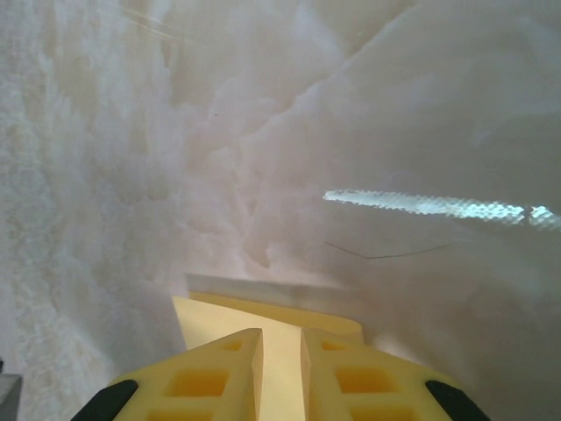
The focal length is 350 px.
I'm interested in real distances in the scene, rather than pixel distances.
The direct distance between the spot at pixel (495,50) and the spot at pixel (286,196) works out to 0.070 m.
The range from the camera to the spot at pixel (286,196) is 0.118 m.
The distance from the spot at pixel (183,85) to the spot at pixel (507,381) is 0.152 m.
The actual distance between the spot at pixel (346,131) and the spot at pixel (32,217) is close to 0.327 m.
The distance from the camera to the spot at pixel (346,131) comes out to 0.102 m.
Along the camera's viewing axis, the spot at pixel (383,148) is 0.095 m out.
